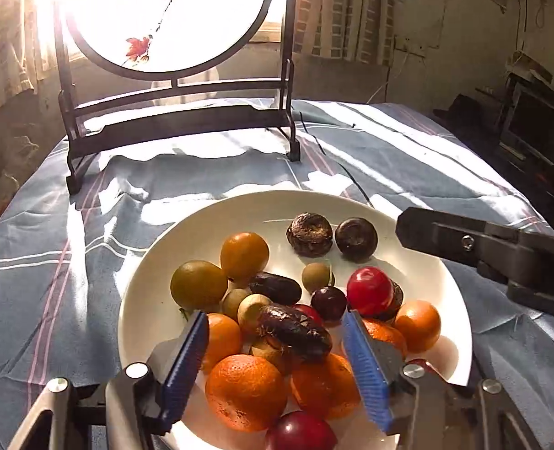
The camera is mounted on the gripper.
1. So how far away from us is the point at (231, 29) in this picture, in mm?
342 mm.
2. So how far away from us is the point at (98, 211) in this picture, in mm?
289 mm.
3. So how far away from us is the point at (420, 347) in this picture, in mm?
162 mm.
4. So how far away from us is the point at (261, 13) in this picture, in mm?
342 mm.
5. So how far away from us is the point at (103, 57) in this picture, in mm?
283 mm.
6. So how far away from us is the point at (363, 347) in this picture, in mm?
88 mm.
